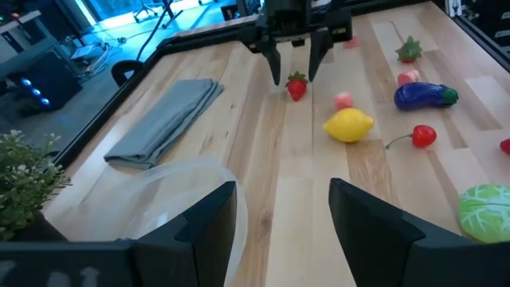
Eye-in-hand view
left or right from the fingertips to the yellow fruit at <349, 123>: right
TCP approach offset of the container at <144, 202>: 216 mm
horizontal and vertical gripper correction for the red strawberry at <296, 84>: 54 mm to the right, then 4 mm up
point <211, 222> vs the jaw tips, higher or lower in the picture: lower
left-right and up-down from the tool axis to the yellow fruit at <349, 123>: 105 mm to the right, then 30 mm down
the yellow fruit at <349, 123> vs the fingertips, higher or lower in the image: higher
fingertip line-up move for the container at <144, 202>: 170 mm to the left, then 144 mm down
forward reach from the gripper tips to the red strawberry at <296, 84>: 347 mm
